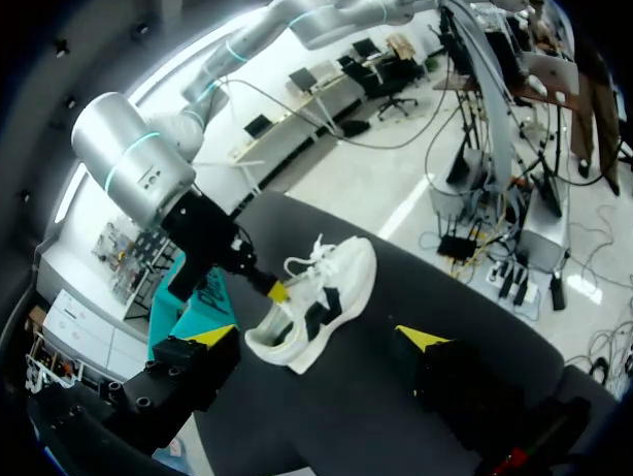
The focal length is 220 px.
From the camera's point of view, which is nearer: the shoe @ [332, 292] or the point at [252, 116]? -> the shoe @ [332, 292]
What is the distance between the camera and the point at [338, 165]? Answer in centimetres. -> 246 centimetres
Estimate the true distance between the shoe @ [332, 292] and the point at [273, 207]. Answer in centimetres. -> 58 centimetres
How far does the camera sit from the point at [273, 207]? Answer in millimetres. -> 849 millimetres
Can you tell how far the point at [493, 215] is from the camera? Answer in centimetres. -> 88 centimetres
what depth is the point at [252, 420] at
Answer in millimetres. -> 319 millimetres
